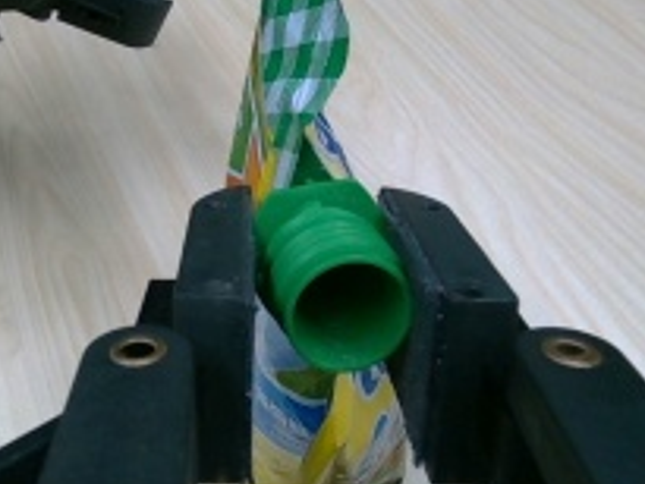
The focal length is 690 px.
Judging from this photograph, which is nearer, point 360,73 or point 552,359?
point 552,359

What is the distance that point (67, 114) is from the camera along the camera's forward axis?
35.8cm

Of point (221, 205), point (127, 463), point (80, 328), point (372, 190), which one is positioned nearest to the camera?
point (127, 463)

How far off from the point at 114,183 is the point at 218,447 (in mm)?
274

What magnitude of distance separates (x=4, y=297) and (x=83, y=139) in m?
0.097

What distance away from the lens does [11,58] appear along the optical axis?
383 millimetres

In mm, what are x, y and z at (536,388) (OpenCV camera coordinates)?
(20, 14, 69)

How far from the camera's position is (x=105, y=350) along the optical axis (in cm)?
6.8

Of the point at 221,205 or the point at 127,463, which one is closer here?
the point at 127,463

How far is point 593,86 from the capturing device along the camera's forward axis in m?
0.378

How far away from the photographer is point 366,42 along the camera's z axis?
1.298ft

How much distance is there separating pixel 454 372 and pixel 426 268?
13mm

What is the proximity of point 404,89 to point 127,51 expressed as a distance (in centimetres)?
16.2

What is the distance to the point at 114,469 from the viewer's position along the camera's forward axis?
0.054 metres

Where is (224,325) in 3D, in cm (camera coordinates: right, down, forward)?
(-1.1, 0.9, 7.5)

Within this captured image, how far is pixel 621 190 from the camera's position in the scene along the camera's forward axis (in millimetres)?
339

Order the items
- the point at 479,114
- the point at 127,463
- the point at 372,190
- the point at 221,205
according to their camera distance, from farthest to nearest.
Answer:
the point at 479,114 → the point at 372,190 → the point at 221,205 → the point at 127,463

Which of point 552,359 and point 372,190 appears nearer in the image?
point 552,359

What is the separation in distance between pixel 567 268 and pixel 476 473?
9.65 inches

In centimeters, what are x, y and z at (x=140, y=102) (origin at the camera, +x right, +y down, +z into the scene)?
(-10.0, -7.7, 36.4)

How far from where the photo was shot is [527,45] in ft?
1.301

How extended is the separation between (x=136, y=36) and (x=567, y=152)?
0.719 ft

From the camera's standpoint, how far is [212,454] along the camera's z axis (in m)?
0.079
